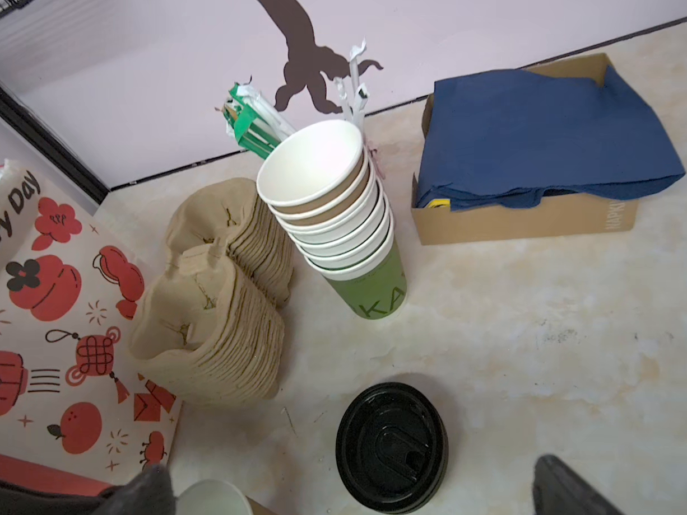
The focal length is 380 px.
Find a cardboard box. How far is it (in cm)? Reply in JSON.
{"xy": [526, 223], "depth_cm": 37.8}
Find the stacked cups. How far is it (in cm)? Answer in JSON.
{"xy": [328, 205], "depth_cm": 26.9}
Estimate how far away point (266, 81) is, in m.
0.68
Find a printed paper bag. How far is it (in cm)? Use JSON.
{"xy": [4, 322], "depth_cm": 29.8}
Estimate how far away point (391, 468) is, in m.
0.30
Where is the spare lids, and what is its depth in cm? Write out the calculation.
Position in the image: (390, 448)
Opposite edges: (335, 448), (447, 448)
Span in pixels = 447 - 335 = 112 px
Actual span ≈ 9.3 cm
Depth = focal length * actual span / span in pixels = 380 * 9.3 / 112 = 31.6 cm
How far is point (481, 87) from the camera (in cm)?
46.8
